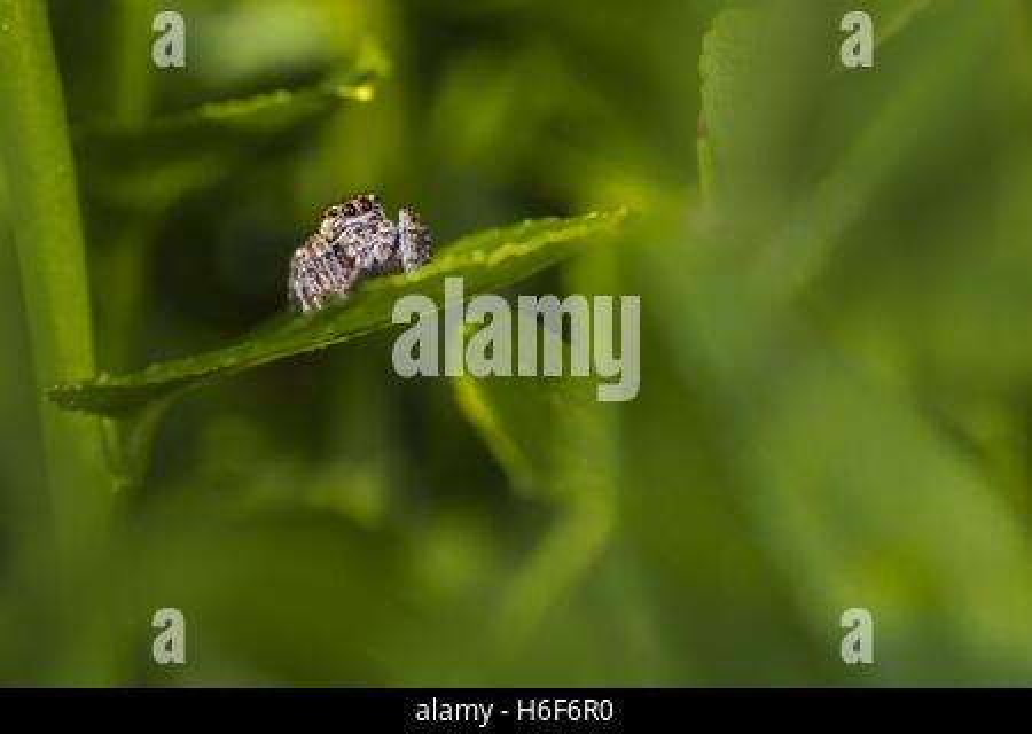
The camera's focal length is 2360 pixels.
The distance between the lens and the zebra spider at (354, 251) is 96 mm.
From where the picture was taken, the overlapping leaf at (352, 313) is about 88 mm away.
From the zebra spider at (354, 251) to the overlapping leaf at (352, 313) it is 8 mm.
The spot at (563, 315) and the spot at (934, 186) sit about 23 mm from each other.
Relative to the camera, the spot at (668, 450) sits at a depth of 104 mm.
From the lens, the spot at (934, 186) is about 120 mm away.
As far as I can tell, the spot at (647, 331) is 106 mm from the camera.
Relative to the camera, the spot at (563, 315) sits at a depth of 108 mm.
